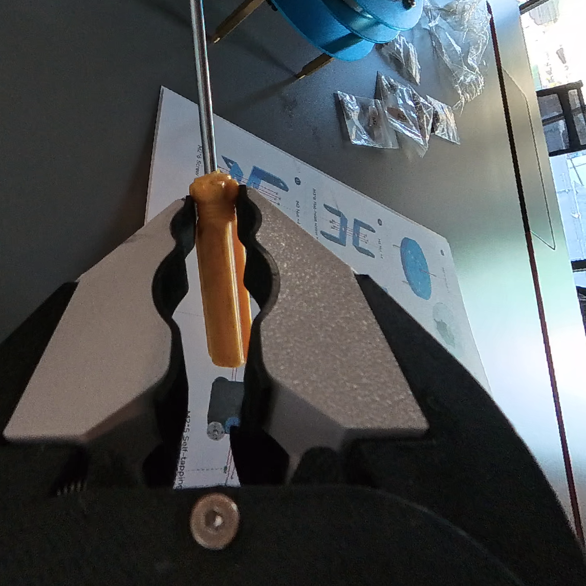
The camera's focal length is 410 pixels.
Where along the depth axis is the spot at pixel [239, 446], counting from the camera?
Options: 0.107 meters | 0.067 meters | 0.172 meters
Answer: 0.172 meters
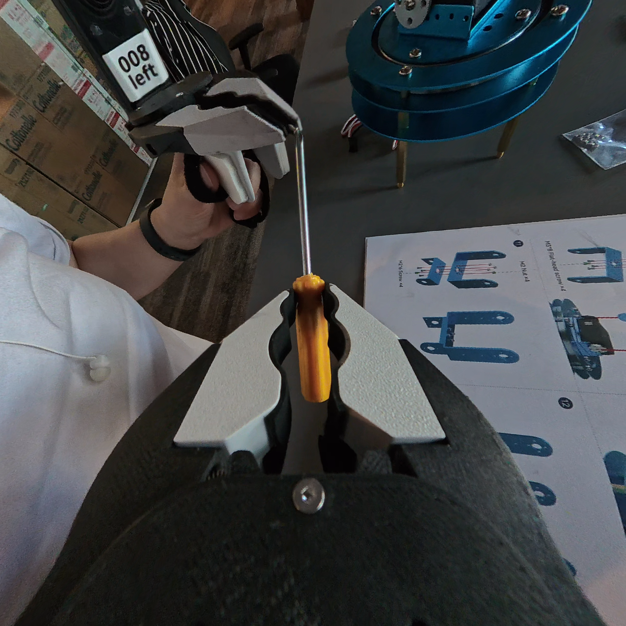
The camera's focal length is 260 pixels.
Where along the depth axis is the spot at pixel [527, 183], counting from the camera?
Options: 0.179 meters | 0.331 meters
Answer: 0.179 meters
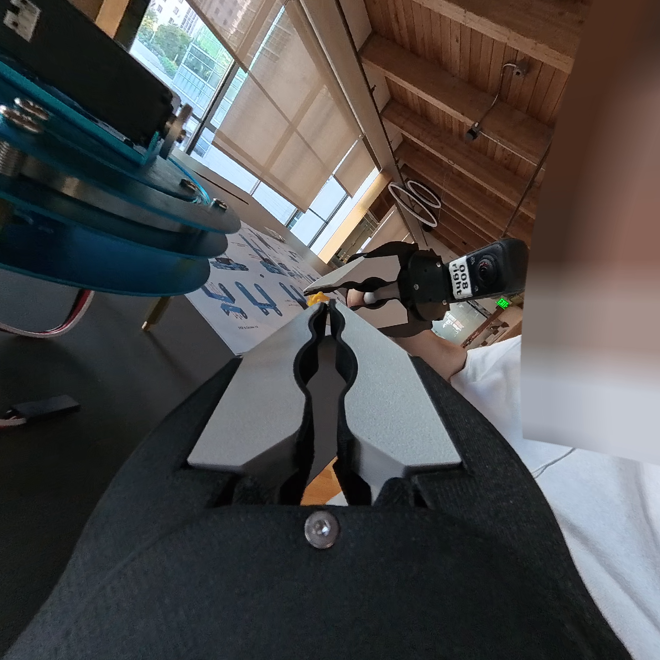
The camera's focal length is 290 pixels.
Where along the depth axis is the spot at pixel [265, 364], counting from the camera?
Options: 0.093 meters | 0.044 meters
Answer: 0.093 meters
